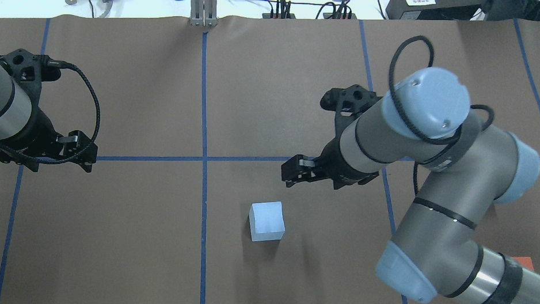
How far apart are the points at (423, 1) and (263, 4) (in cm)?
44.4
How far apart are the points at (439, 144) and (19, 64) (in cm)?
52.9
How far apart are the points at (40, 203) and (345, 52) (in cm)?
81.3
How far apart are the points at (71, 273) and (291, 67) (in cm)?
69.6
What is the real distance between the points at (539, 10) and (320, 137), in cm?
80.2
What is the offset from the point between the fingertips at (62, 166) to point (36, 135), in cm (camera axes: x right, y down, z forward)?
2.3, -2.5, -15.0
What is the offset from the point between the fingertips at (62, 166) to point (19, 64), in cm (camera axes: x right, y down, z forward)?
-0.4, -11.9, -14.0
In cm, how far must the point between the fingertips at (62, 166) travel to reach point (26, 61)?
18.7
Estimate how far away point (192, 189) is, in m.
0.872
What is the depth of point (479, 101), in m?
0.965
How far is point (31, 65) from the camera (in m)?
0.530
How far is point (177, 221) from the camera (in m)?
0.849
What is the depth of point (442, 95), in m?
0.424
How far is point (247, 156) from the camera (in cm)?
90.2
